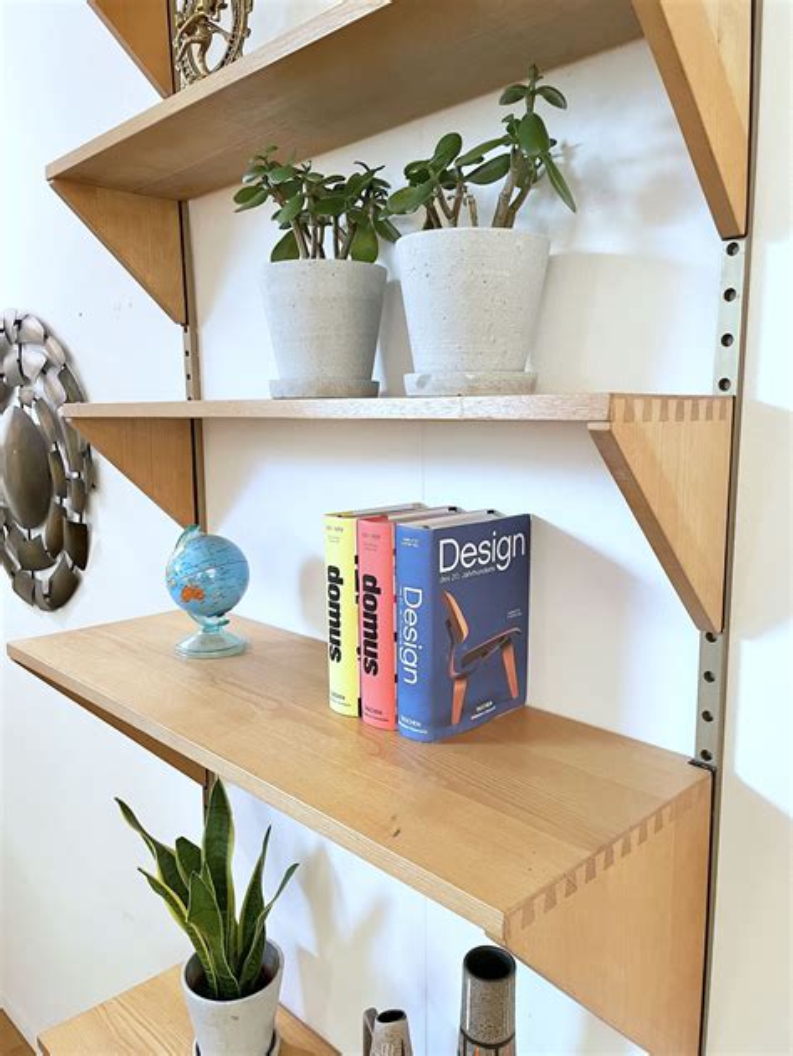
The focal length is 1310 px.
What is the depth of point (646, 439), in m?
0.988
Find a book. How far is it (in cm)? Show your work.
Location: (460, 621)
Edge pixels: (447, 735), (475, 511)
Size in the image = √((475 - 447)² + (735 - 511)²) = 226 px
Physical size ≈ 20.6 cm
Depth = focal length · physical size / size in the image = 1310 · 20.6 / 226 = 119.4 cm
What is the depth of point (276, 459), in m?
1.557
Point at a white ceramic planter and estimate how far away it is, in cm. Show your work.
Location: (472, 308)
Edge pixels: (465, 394), (477, 228)
Size in the image = √((477 - 465)² + (394 - 228)²) = 166 px
Physical size ≈ 14.3 cm
Depth = focal length · physical size / size in the image = 1310 · 14.3 / 166 = 112.8 cm
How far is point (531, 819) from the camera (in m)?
1.056
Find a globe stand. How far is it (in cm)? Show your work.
Location: (211, 641)
Edge pixels: (174, 646), (243, 638)
Size in the image = √((243 - 174)² + (646 - 638)²) = 69 px
Physical size ≈ 7.9 cm
Depth = focal length · physical size / size in the image = 1310 · 7.9 / 69 = 150.0 cm
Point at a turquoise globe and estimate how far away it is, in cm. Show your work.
Location: (208, 589)
Edge pixels: (194, 524), (213, 656)
Size in the image = √((213 - 194)² + (656 - 524)²) = 133 px
Physical size ≈ 15.1 cm
Depth = focal length · physical size / size in the image = 1310 · 15.1 / 133 = 148.7 cm
